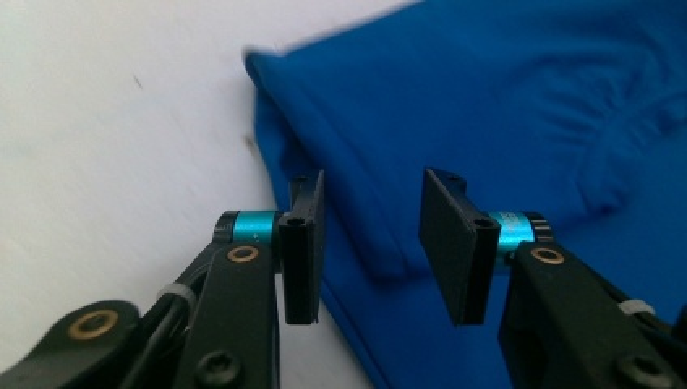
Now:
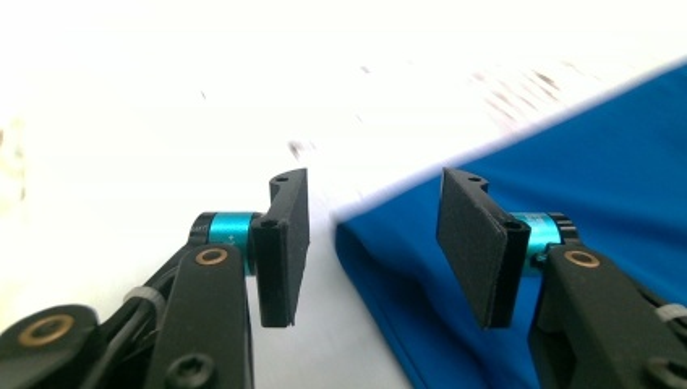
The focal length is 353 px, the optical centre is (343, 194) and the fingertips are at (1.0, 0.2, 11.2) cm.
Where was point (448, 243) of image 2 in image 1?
[427, 242]
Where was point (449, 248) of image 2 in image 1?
[429, 246]
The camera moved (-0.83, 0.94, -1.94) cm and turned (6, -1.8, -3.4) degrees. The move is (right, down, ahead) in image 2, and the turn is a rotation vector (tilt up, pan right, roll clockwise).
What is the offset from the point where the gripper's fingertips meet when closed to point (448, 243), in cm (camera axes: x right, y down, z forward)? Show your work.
Same point in image 1: (427, 242)
Lens distortion: small
Without the rotation = (427, 242) rotated by (-6, 1.8, 3.4) degrees = (436, 286)
Disparity in y = 286 - 243 = 43 px
Pixels from centre = 286 - 194 = 92 px
Depth = (focal length * move down - pixels from centre * move ahead) / disparity = (353 * 0.94 - 92 * (-1.94)) / 43 = (331.82 - (-178.48)) / 43 = 510.3 / 43 = 11.9 cm
Right of the camera = (x - centre x) * depth / focal length = (448 - 343) * 11.9 / 353 = 3.5 cm
Down from the camera = (y - centre y) * depth / focal length = (243 - 194) * 11.9 / 353 = 1.7 cm
Offset = (right, down, depth) - fingertips = (3.5, 1.7, 11.9) - (1.0, 0.2, 11.2) = (2.5, 1.5, 0.7) cm
Between the fingers? maybe
